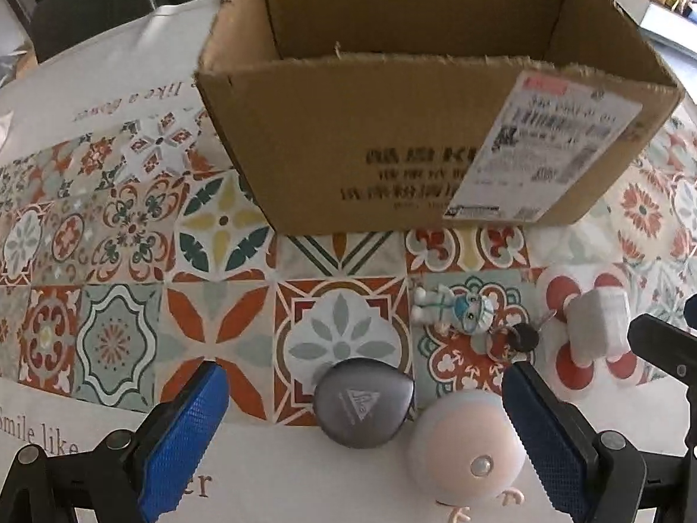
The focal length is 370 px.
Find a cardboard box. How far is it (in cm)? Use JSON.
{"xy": [357, 71], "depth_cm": 12.3}
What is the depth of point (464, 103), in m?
0.14
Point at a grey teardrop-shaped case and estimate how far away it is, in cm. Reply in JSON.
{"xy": [361, 398], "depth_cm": 19.2}
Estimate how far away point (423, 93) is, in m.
0.14
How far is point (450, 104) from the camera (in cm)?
14.1
